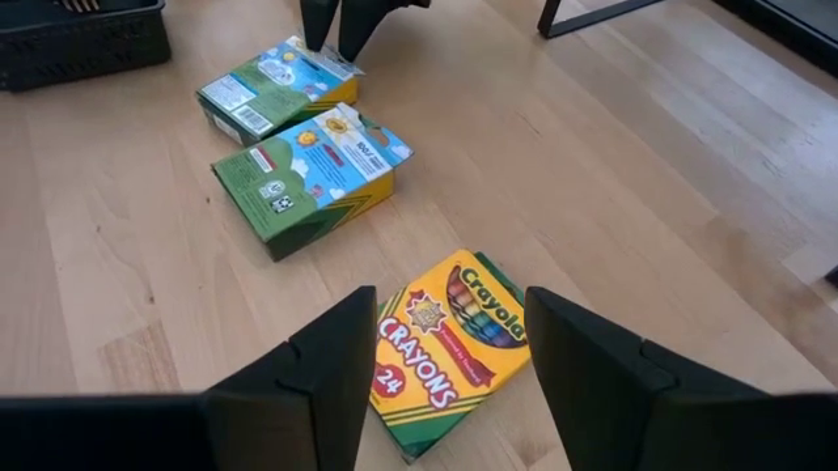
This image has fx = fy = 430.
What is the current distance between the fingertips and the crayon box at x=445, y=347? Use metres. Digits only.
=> 0.126
